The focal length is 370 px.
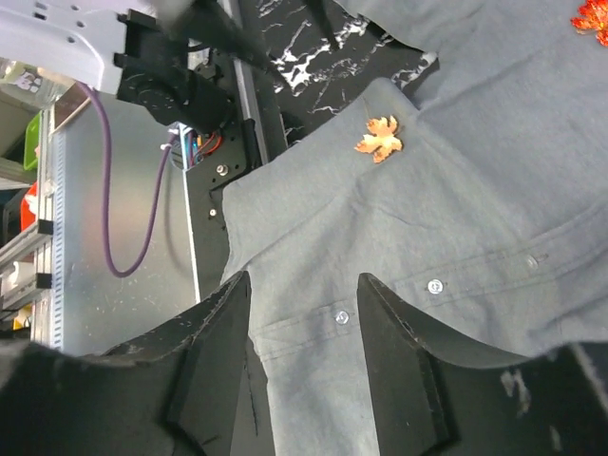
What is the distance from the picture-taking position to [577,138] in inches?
10.45

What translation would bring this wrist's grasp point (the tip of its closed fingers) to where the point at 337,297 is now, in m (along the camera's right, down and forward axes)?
(0.030, 0.042, 0.198)

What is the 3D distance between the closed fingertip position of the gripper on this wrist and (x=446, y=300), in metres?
0.191

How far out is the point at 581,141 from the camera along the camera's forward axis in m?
0.264

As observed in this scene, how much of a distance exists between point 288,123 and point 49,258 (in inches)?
22.33

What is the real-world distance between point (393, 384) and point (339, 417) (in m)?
0.266

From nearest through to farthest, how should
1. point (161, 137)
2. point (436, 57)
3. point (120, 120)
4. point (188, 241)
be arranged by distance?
point (436, 57), point (188, 241), point (161, 137), point (120, 120)

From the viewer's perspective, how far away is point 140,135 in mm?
598

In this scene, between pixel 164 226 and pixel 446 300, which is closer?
pixel 446 300

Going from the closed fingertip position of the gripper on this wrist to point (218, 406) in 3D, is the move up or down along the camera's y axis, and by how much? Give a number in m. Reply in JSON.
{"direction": "down", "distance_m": 0.025}

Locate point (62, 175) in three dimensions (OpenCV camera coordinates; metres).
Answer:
(-0.488, -0.113, 0.732)

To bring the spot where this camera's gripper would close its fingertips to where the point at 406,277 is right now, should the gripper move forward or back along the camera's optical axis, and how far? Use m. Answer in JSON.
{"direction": "forward", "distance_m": 0.172}

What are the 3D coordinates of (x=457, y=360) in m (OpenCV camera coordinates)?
(0.026, 0.022, 0.064)

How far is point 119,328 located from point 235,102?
362mm

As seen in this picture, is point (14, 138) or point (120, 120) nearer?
point (120, 120)

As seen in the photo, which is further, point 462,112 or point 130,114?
point 130,114

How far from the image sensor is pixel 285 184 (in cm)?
41.3

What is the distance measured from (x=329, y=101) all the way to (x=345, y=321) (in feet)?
0.765

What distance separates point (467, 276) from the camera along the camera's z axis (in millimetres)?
293

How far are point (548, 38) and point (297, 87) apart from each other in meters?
0.247

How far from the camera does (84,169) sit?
68.5 centimetres

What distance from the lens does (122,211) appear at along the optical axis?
0.588 m

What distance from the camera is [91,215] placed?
641mm

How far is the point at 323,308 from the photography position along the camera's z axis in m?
0.349

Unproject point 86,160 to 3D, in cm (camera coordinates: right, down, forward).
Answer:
(-41.0, -13.4, 68.5)

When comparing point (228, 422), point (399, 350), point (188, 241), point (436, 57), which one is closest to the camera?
point (399, 350)

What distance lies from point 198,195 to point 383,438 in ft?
1.413
